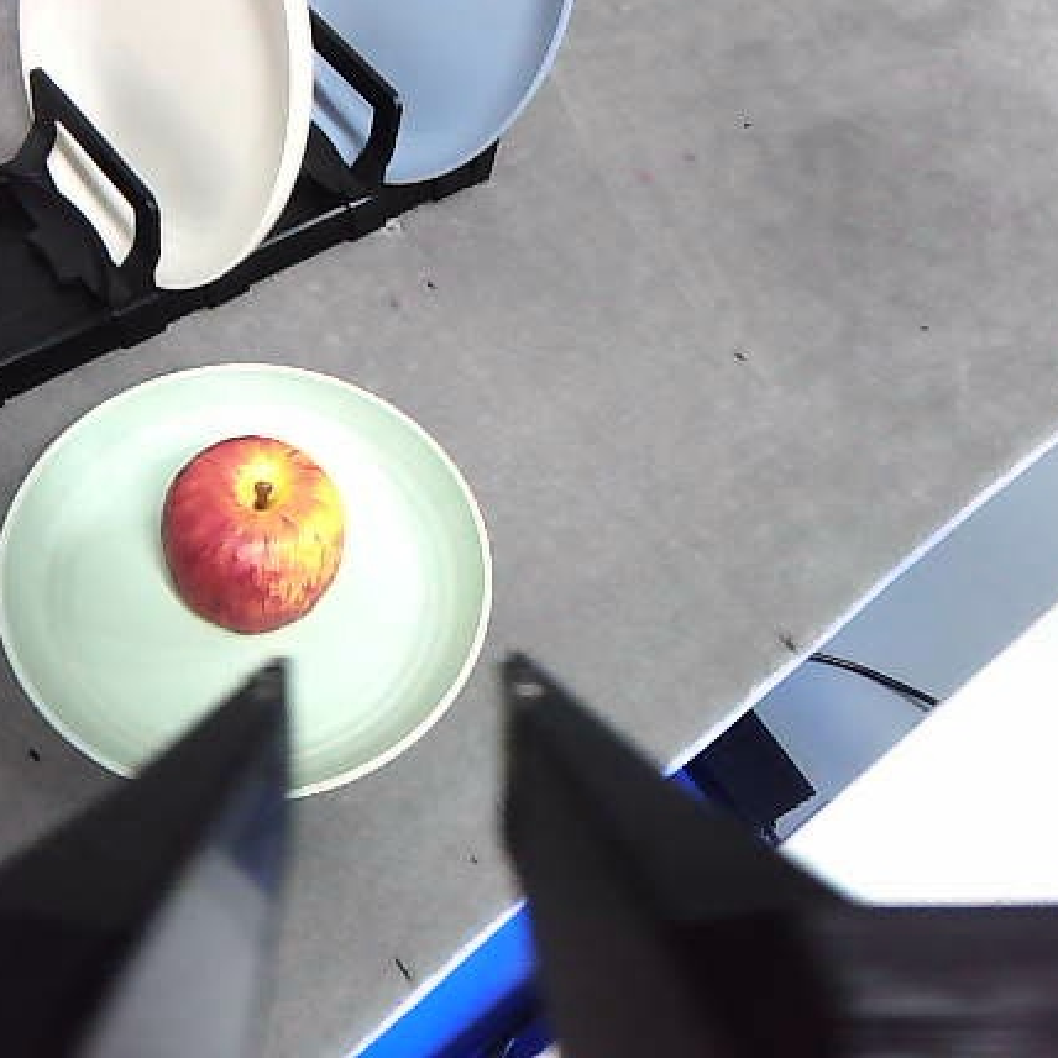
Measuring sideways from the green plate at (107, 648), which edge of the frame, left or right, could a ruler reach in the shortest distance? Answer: left
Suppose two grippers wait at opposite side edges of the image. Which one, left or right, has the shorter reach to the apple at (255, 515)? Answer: left
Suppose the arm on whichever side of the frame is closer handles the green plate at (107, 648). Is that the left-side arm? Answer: yes
